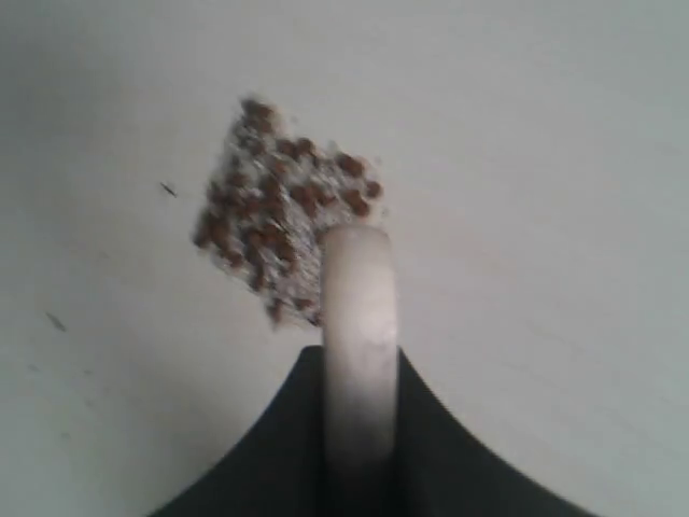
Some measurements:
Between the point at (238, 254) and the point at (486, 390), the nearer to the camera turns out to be the point at (486, 390).
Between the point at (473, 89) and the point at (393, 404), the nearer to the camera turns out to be the point at (393, 404).
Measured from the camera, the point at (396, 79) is 261 millimetres away.
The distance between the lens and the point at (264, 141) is 278 millimetres.
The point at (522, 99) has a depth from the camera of 244 millimetres.
